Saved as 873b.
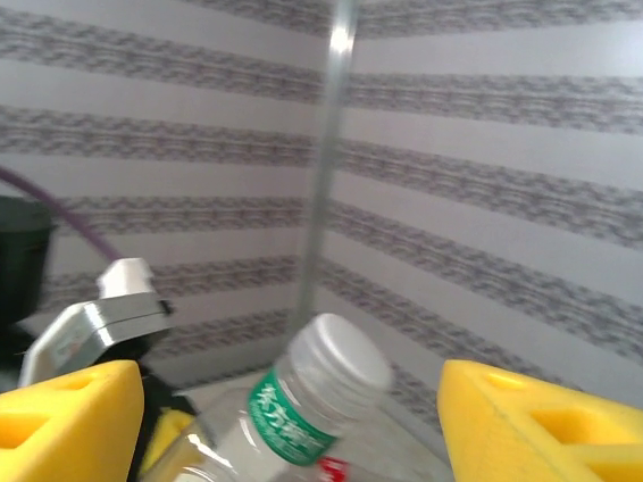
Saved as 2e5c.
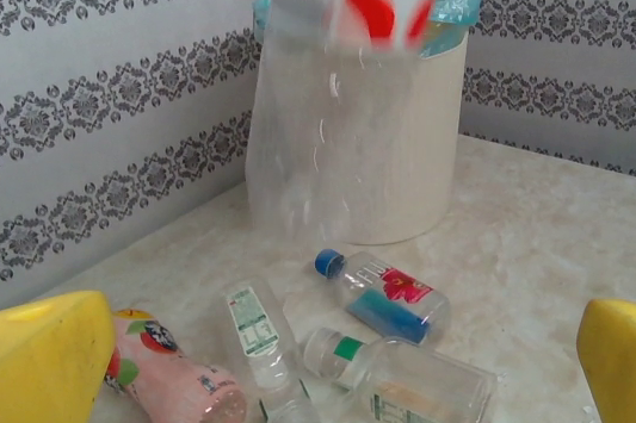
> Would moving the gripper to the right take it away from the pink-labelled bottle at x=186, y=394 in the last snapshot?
yep
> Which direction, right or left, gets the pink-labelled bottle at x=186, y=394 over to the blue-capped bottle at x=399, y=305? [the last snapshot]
right
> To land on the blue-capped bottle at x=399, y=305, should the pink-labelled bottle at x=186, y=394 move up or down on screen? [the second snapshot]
up
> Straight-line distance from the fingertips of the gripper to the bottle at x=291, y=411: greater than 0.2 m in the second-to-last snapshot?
nope
